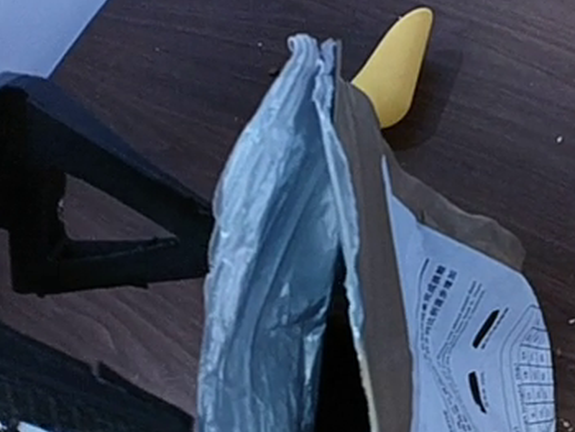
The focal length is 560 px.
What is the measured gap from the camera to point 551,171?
0.41 metres

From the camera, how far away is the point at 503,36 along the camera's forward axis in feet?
1.54

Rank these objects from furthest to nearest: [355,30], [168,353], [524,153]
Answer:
1. [355,30]
2. [168,353]
3. [524,153]

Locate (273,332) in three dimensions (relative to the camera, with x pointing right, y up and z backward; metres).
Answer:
(-0.003, -0.023, -0.107)

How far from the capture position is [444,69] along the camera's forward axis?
1.561 ft

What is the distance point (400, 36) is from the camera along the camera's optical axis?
1.411 feet

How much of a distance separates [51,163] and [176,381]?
0.33 meters

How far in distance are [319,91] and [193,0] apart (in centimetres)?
57.9

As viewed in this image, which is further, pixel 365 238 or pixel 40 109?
pixel 40 109

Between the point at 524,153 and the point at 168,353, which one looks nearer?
the point at 524,153

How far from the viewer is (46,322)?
51.2cm

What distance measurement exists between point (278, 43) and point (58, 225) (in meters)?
0.43

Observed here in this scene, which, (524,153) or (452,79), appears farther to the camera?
(452,79)

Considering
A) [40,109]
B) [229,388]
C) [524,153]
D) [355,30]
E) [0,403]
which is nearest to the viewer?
[0,403]

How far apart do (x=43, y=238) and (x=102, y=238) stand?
0.37m

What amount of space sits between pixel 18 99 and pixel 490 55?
0.43 metres

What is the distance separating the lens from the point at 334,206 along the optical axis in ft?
0.35

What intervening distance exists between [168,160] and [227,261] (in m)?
0.45

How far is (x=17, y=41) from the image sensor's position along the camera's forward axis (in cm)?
66.8

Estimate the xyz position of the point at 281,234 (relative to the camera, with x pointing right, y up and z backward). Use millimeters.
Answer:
(-1, -3, -108)

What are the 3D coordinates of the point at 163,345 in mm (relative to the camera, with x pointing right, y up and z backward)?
(-107, -108, -459)

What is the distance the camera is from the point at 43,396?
7.8 cm

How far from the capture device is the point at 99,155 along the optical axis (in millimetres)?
149
